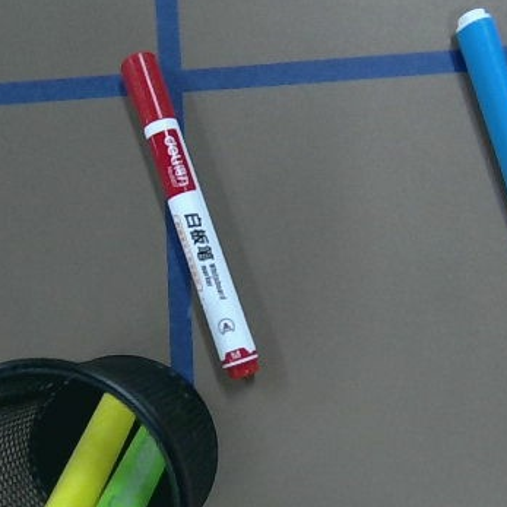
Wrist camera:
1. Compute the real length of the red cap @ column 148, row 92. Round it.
3 centimeters
